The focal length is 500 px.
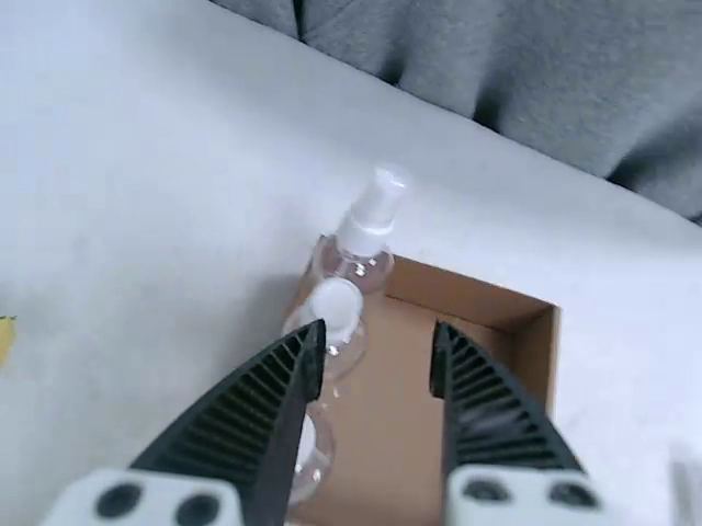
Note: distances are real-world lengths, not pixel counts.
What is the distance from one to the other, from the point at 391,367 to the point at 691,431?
0.206 m

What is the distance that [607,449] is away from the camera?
31.7cm

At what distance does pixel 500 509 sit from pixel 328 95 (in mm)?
418

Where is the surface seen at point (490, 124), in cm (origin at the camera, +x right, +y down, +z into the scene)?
(13.0, -12.0, 44.5)

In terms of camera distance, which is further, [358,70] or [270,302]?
[358,70]

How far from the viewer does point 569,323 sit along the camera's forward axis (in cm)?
36.0

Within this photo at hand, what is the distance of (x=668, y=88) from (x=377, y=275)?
0.867 feet

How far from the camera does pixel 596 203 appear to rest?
0.421 m

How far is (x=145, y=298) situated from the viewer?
32.9cm

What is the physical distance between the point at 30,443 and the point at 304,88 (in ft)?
1.103

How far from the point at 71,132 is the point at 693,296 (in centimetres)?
50.1

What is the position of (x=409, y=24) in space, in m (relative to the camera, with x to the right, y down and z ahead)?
(0.051, -0.185, 0.395)

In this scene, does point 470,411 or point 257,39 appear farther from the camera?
point 257,39

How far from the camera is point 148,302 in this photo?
328 mm

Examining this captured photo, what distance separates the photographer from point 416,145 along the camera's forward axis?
1.404 feet

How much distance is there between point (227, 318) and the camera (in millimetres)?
328

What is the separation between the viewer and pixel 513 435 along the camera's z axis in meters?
0.087

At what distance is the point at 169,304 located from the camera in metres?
0.329

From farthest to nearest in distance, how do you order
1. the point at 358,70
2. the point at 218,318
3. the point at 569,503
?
the point at 358,70
the point at 218,318
the point at 569,503

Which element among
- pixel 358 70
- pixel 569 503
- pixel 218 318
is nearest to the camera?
pixel 569 503

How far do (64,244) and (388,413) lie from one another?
0.245m

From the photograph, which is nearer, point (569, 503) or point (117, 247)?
point (569, 503)

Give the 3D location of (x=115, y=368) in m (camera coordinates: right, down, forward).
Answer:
(-0.139, 0.067, 0.304)
